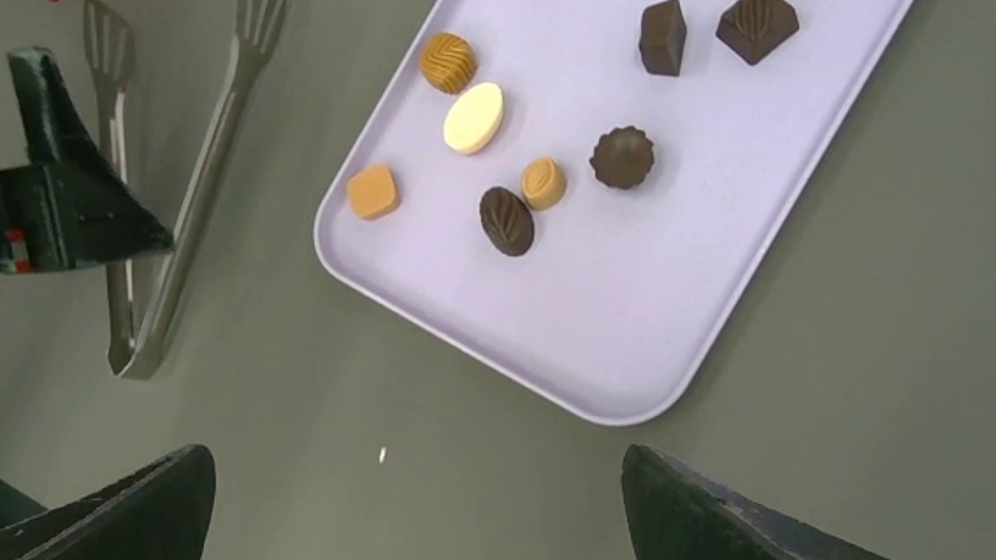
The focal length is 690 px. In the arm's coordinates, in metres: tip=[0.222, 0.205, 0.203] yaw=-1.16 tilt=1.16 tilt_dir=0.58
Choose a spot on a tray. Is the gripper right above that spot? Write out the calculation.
Tray: pixel (603, 320)
Spot straight below the gripper: (574, 505)
Gap right in the image ~ 0.019 m
Gap up in the image ~ 0.086 m
Image right, in the arm's axes = (cos(yaw), sin(yaw)) = (cos(-1.16), sin(-1.16)) = (0.399, -0.917)
Image up, in the arm's axes = (-sin(yaw), cos(yaw)) = (0.917, 0.399)
Move = gap right * image right + gap up * image up = 0.019 * (0.399, -0.917) + 0.086 * (0.917, 0.399) = (0.086, 0.017) m
Goal = tip + move = (0.222, 0.205) + (0.086, 0.017) = (0.308, 0.222) m
Length of the move = sqrt(0.086**2 + 0.017**2) = 0.088 m
Lined up (within 0.02 m)? 0.088 >= 0.02, so no
